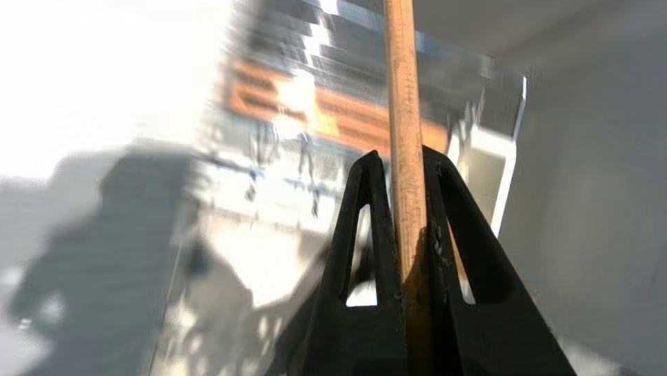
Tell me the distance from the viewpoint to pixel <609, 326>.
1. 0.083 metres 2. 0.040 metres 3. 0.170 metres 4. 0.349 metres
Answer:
4
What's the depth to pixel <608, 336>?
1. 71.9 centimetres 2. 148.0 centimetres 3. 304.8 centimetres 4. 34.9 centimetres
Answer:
4
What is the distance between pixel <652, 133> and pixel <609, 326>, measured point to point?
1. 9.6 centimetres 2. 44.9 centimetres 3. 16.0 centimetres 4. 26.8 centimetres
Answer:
3
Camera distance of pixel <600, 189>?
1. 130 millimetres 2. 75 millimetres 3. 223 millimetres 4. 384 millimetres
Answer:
4
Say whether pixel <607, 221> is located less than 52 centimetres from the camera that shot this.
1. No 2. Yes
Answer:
2
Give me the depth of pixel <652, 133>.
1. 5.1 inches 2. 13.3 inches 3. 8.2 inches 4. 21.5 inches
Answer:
2
